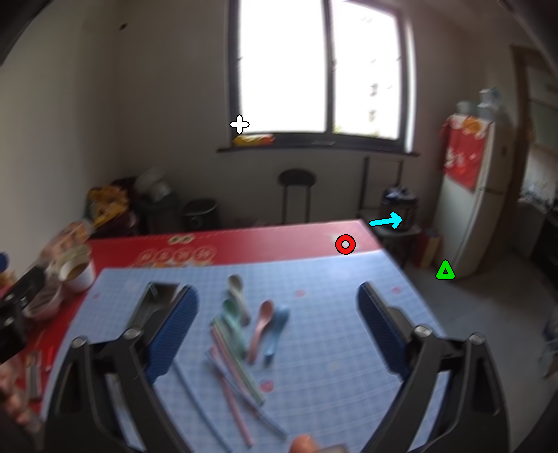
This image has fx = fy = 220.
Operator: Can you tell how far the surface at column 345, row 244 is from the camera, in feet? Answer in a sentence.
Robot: The distance between the lens and the surface at column 345, row 244 is 2.3 feet.
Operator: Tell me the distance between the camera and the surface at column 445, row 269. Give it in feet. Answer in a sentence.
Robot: The z-distance from the camera to the surface at column 445, row 269 is 4.6 feet.
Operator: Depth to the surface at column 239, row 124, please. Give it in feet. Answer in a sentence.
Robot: In this image, the depth of the surface at column 239, row 124 is roughly 4.4 feet.
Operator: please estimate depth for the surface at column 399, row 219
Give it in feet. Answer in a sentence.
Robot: The distance between the lens and the surface at column 399, row 219 is 4.1 feet.
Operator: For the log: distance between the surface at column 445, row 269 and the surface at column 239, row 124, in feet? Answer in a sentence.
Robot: The direct distance between the surface at column 445, row 269 and the surface at column 239, row 124 works out to 6.6 feet.
